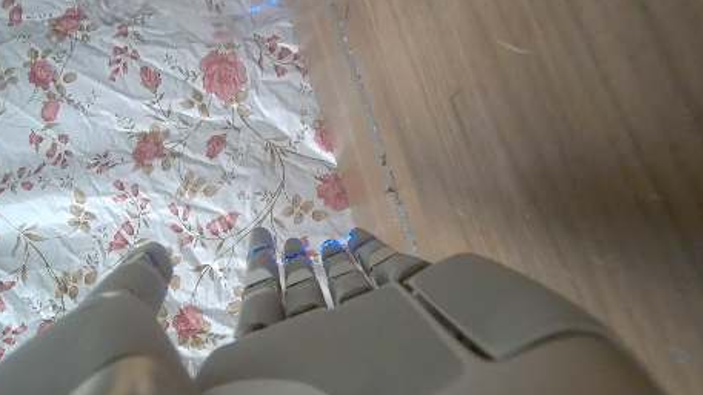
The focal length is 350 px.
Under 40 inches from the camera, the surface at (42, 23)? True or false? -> true
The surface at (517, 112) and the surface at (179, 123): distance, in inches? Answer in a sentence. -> The surface at (517, 112) and the surface at (179, 123) sit about 22.3 inches from each other.
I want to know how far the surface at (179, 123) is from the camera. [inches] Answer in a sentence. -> The surface at (179, 123) appears at a camera distance of 22.4 inches.
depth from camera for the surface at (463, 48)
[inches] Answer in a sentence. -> In this image, the depth of the surface at (463, 48) is roughly 6.3 inches.
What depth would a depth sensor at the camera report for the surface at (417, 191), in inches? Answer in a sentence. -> Looking through the camera, the surface at (417, 191) is about 10.0 inches away.
